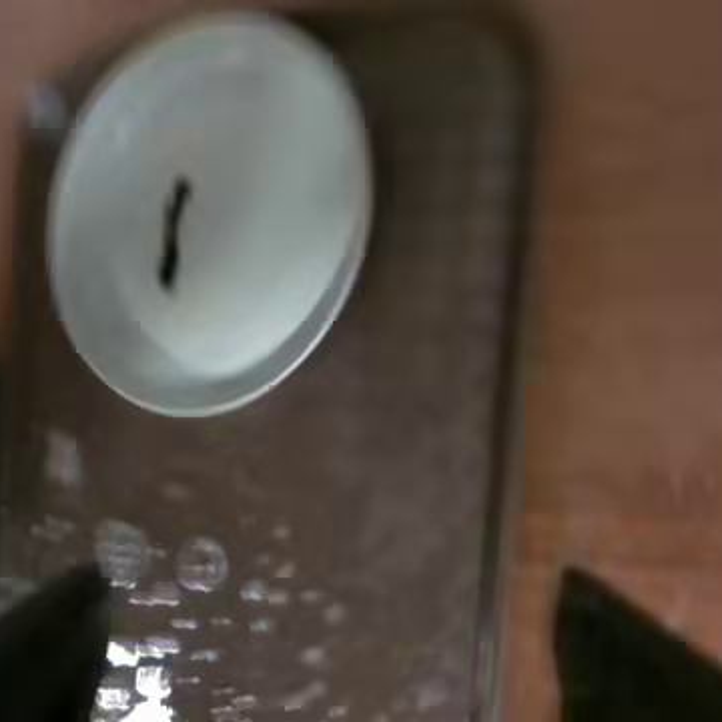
Prompt: how far do I still have to push forward to be even with the tray at (454, 402)
A. 0.163 metres
B. 0.102 metres
Response: A

Prompt: Relative to the gripper, how far over to the left or right is the tray at (454, 402)?
A. 0.051 metres left
B. 0.051 metres right
Response: B

